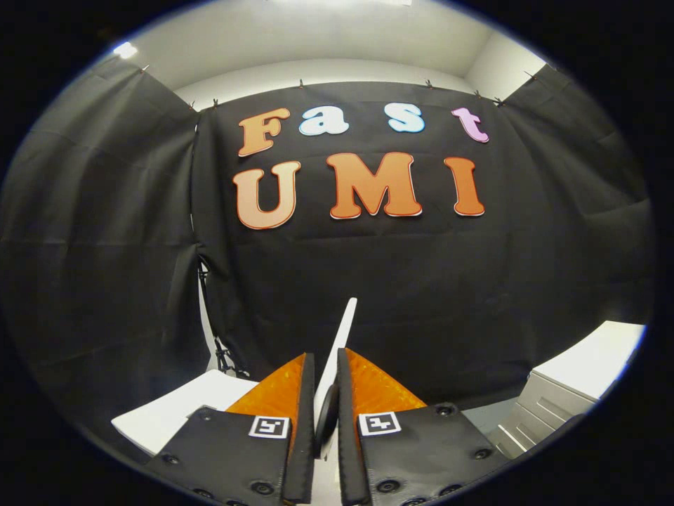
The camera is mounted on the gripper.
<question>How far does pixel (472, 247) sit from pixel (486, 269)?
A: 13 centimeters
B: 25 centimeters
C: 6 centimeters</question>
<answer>A: 13 centimeters</answer>
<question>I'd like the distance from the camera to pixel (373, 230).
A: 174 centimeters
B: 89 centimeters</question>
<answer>B: 89 centimeters</answer>
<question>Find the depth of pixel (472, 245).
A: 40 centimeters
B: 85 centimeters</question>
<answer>B: 85 centimeters</answer>
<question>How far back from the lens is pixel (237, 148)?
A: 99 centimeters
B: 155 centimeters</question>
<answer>A: 99 centimeters</answer>
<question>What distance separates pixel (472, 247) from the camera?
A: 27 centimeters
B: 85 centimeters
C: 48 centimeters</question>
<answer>B: 85 centimeters</answer>
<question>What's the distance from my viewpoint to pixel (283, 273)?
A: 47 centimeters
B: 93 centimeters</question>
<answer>B: 93 centimeters</answer>
